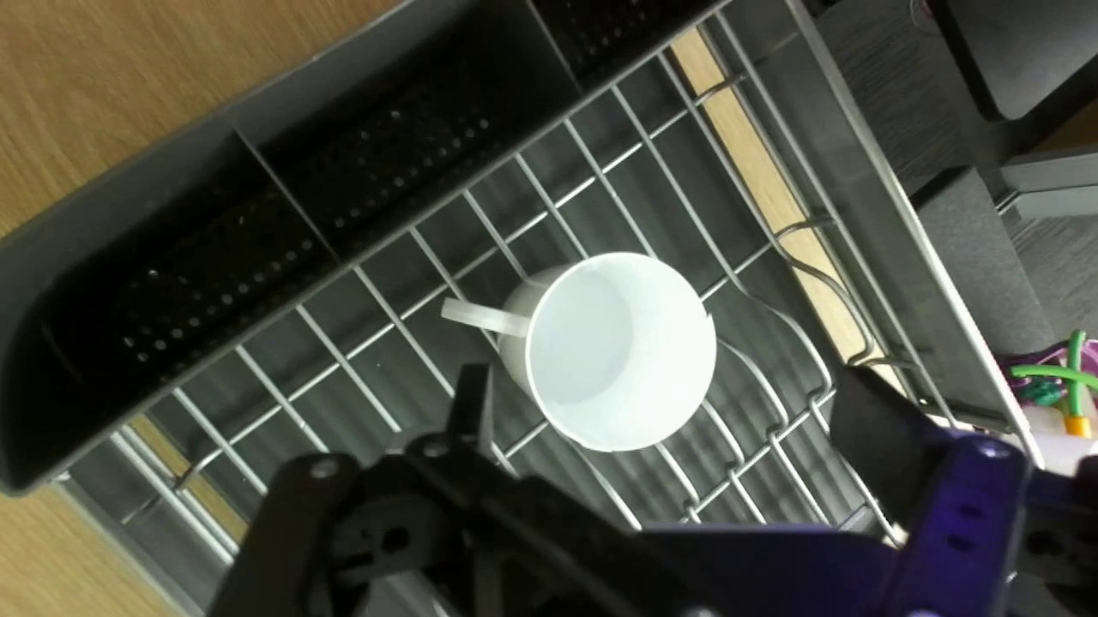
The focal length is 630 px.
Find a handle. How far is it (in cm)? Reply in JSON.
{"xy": [485, 318], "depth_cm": 22.8}
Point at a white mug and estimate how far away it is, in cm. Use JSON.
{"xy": [604, 324], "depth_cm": 30.4}
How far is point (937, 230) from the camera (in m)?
0.699
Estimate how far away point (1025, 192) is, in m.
1.502
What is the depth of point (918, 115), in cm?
140.6
